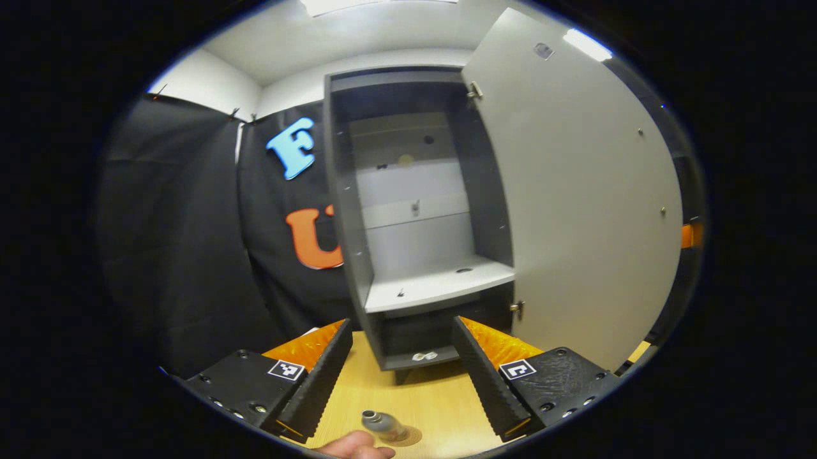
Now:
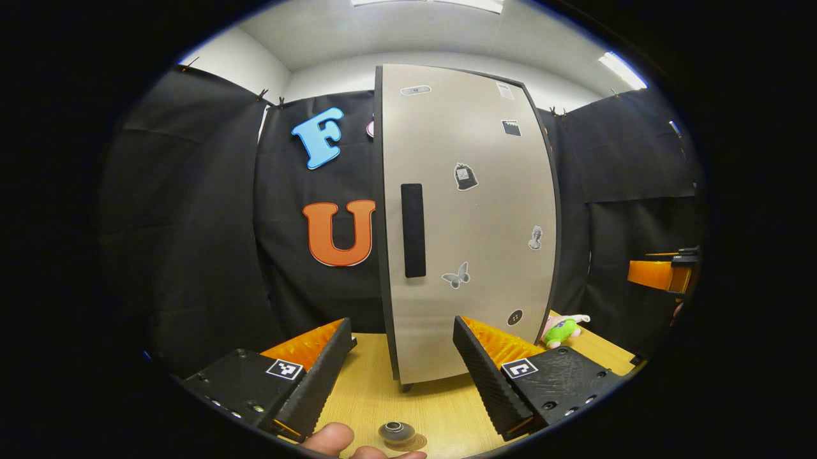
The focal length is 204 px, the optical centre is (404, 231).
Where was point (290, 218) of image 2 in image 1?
[276, 228]
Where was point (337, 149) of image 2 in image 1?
[311, 157]
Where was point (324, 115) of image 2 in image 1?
[295, 126]
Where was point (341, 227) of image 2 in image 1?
[323, 230]
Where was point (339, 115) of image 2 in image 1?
[309, 124]
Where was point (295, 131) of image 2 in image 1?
[269, 145]
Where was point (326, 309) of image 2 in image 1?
[320, 310]
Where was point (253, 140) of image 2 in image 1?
[232, 158]
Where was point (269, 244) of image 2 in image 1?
[260, 254]
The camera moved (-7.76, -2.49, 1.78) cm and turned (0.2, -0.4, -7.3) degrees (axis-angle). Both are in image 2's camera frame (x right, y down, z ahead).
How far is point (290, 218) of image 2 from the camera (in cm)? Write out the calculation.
In image 1: (276, 228)
Lens distortion: too large to triangulate
Depth by eye ≈ 77.1 cm
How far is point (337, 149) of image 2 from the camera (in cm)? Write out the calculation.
In image 1: (311, 157)
Lens distortion: too large to triangulate
Depth by eye ≈ 79.8 cm
